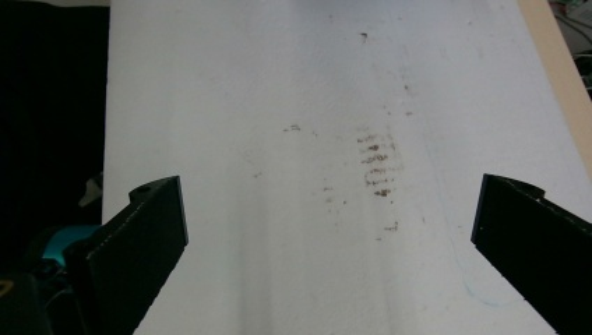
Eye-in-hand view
What's the distance to pixel 342,207 from the camera position? Roughly is fine.
=> about 0.28 meters
Pixel 264,196 to pixel 314,279, how far? Roughly is fine.
=> about 0.08 meters
What's the distance from my viewpoint to pixel 211,265? Roughly is fine.
=> about 0.24 meters
How much distance separates the camera from pixel 204,84? Roughly is fine.
=> about 0.29 meters
Is it more than 0.1 meters from the camera to pixel 264,196?
=> yes
Length of the straight line joining pixel 342,207 and pixel 145,42? Roughly is fine.
=> about 0.24 meters
For this image, determine the depth of pixel 145,42. Roughly is fine.
=> about 0.29 meters
